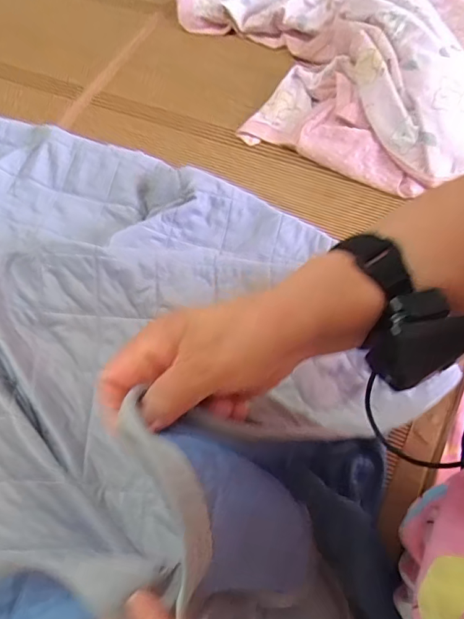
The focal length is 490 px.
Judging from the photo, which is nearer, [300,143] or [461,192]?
[461,192]

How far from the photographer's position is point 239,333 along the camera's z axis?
251mm

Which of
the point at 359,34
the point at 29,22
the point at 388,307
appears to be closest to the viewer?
the point at 388,307

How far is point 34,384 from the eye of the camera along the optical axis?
713mm

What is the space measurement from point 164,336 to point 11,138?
948 millimetres

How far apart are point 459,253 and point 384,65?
0.796 metres

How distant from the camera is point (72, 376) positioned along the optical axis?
76.9 centimetres

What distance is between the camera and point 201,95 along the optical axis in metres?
1.179

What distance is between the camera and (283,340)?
25.9 cm

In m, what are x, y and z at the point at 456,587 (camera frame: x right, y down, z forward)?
(0.152, 0.188, 0.287)

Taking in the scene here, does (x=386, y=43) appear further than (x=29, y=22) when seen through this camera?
No

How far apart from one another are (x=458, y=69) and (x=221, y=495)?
0.977m

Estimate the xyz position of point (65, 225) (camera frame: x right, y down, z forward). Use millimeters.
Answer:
(-290, -137, 946)

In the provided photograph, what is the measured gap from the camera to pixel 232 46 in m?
1.174

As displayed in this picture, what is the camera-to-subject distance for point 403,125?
89.7 centimetres

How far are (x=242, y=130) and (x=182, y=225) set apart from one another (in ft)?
0.874

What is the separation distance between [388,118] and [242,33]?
0.430 m

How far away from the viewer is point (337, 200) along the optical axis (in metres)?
0.924

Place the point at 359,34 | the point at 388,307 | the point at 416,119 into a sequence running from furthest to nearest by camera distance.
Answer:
the point at 359,34, the point at 416,119, the point at 388,307

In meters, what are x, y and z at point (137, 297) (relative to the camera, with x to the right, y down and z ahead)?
(-0.147, -0.010, 0.809)

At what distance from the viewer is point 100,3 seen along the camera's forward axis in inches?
49.36

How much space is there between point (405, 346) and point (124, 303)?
61.3cm
